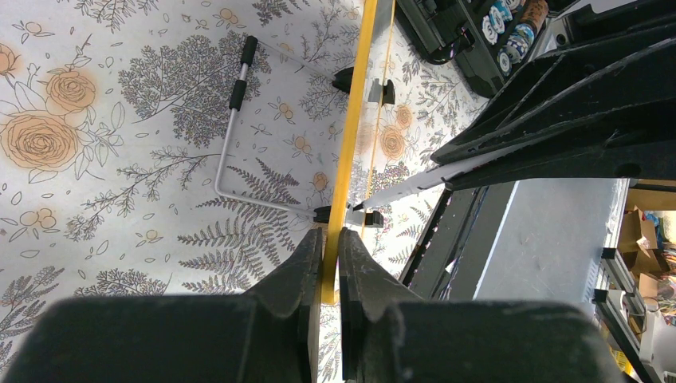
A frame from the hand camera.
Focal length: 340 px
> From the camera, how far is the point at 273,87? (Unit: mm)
331 millimetres
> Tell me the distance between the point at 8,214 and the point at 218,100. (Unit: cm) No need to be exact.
16 centimetres
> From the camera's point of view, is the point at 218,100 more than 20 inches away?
No
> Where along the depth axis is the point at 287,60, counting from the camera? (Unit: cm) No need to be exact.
34 centimetres
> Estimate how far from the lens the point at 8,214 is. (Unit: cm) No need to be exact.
22 centimetres
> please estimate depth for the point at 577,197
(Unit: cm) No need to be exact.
73 centimetres
